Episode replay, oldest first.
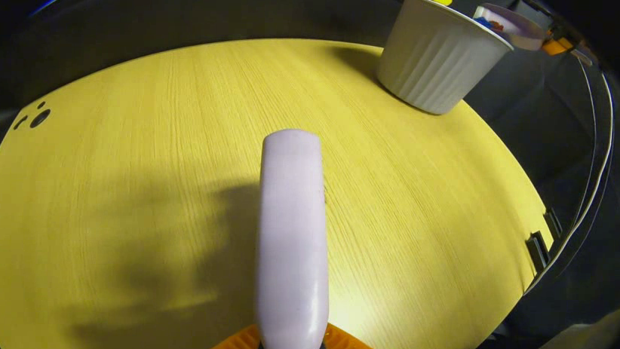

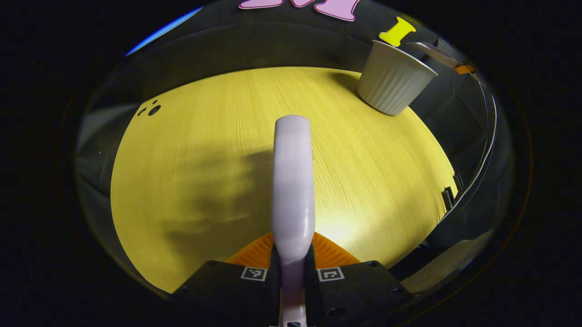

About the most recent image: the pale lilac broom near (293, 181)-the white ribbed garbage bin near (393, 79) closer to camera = The pale lilac broom.
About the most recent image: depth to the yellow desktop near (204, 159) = 19 centimeters.
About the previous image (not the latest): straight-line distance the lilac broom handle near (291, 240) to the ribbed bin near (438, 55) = 32 centimeters.
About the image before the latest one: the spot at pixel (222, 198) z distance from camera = 19 centimeters.
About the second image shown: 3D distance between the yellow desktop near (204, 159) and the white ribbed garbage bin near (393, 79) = 40 centimeters.
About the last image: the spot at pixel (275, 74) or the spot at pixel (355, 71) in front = The spot at pixel (275, 74).
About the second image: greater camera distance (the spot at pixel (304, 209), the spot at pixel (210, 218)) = The spot at pixel (210, 218).
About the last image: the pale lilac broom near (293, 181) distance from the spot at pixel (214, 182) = 13 centimeters.
